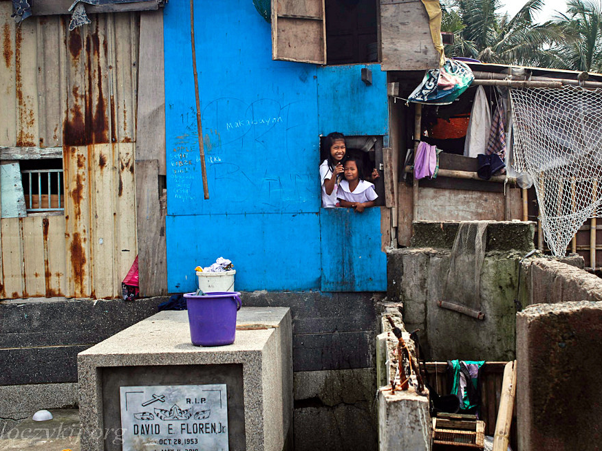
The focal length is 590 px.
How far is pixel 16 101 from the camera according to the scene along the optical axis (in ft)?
24.6

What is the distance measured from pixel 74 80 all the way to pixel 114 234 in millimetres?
2033

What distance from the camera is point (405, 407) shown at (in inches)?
147

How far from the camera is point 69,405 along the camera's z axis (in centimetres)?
733

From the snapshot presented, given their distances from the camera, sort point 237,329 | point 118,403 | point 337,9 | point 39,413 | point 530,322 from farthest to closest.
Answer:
1. point 337,9
2. point 39,413
3. point 237,329
4. point 118,403
5. point 530,322

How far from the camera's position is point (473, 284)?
271 inches

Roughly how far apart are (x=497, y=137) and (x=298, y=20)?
11.0 feet

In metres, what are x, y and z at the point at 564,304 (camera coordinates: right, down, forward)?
(1.56, 0.47, 3.48)

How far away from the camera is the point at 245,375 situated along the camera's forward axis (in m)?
4.69

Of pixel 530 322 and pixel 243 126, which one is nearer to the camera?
pixel 530 322

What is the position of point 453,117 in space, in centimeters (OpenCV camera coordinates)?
(240, -170, 922)

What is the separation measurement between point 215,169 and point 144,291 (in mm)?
1780

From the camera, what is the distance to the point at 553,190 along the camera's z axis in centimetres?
824

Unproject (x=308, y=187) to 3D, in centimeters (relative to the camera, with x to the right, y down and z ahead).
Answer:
(9, -48, 734)

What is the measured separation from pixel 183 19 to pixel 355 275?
390 cm

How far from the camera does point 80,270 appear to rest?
7.48 metres

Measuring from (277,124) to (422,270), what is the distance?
100 inches

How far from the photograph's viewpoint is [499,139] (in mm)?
8403

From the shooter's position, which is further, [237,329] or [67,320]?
[67,320]

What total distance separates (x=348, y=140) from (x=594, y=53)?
16.6m

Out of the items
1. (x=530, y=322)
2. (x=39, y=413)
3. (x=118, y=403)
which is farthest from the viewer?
(x=39, y=413)

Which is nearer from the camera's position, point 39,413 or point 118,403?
point 118,403

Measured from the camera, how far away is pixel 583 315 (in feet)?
10.7
